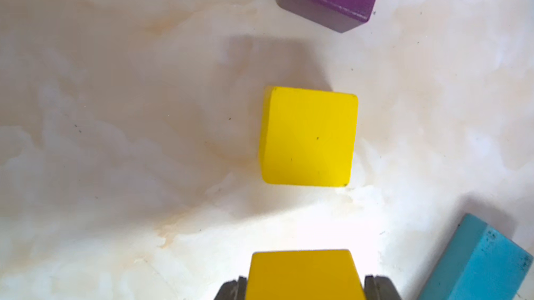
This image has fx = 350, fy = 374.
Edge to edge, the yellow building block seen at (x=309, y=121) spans 3.2cm.
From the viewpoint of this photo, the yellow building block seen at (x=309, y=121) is 11.7cm away.
